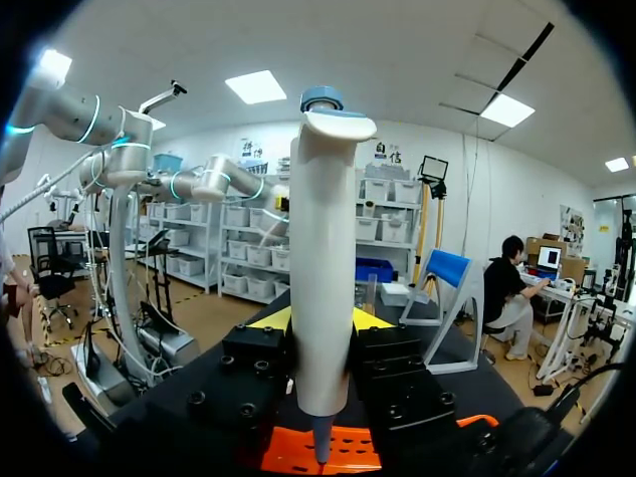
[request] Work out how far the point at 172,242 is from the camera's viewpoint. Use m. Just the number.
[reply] 2.757
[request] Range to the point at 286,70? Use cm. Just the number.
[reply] 168.3
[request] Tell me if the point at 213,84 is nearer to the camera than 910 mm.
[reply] No
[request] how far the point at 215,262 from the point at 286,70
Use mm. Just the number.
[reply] 2648
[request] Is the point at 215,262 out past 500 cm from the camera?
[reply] No
